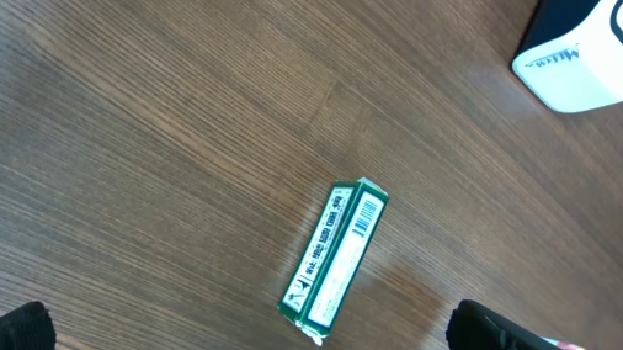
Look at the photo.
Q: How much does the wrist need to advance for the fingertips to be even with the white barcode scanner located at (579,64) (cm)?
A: 24.7 cm
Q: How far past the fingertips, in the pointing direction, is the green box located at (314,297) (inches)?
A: 4.4 in
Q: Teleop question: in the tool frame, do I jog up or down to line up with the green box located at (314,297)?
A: down
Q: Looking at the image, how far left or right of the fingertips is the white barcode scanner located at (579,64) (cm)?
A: 25.4 cm right
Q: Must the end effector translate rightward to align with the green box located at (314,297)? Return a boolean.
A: true
